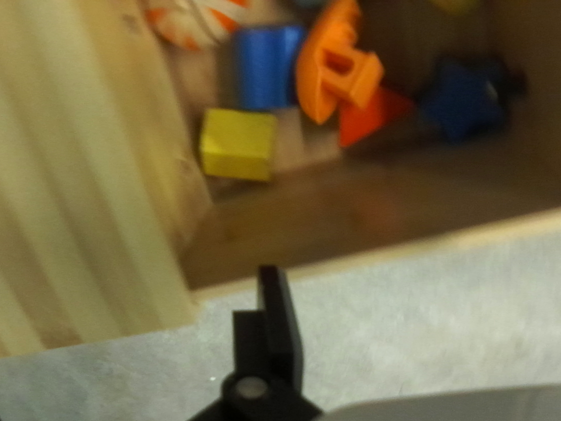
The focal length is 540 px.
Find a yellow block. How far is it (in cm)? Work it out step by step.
Pixel: (237, 145)
Edge pixels: (199, 140), (274, 148)
Size in pixels = √((274 − 199)² + (148 − 140)²) = 75 px
Real size ≈ 4.2 cm
Depth = focal length × real size ÷ size in pixels = 540 × 4.2 ÷ 75 = 30.2 cm
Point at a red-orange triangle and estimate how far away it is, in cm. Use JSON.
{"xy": [371, 114], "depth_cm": 29.7}
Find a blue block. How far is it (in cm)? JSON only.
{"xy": [268, 66], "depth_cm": 28.0}
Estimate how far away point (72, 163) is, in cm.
20.5
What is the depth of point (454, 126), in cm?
27.9
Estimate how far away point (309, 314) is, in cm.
41.4
